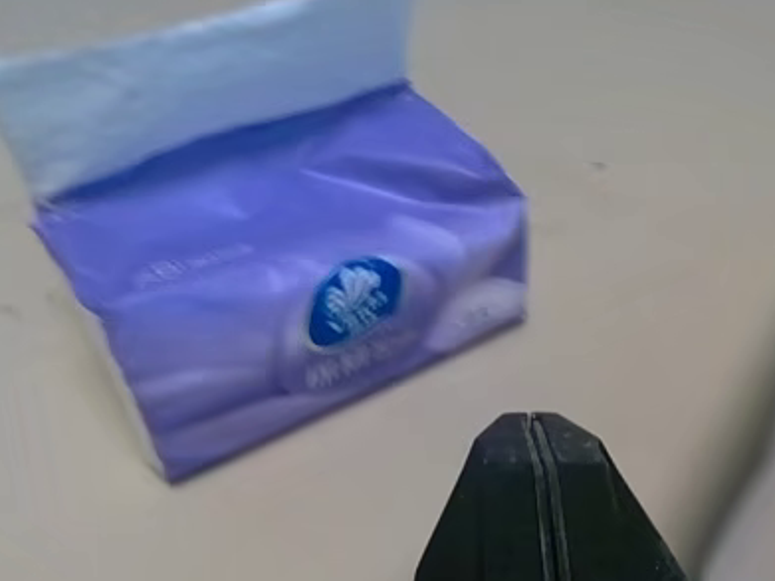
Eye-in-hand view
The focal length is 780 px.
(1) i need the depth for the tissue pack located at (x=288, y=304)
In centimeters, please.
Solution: around 18.9 cm
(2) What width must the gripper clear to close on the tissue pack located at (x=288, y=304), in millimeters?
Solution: around 110 mm
